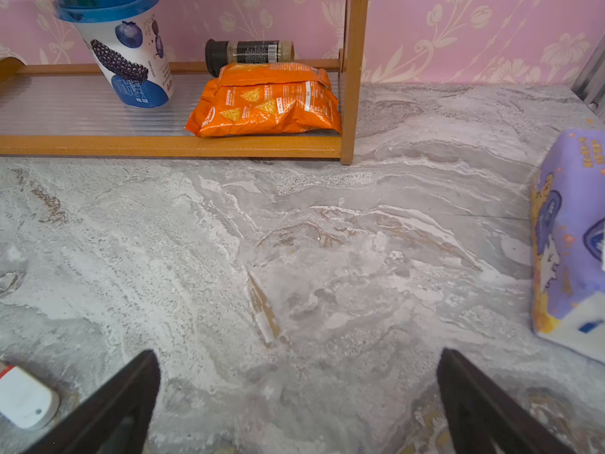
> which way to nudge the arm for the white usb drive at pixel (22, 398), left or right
For the white usb drive at pixel (22, 398), it's left.
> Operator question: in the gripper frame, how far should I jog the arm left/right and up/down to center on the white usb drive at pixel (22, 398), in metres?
To center the white usb drive at pixel (22, 398) on the tool axis, the gripper moves 0.150 m left and 0.071 m down.
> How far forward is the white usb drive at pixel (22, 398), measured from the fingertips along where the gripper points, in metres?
Around 0.032 m forward.
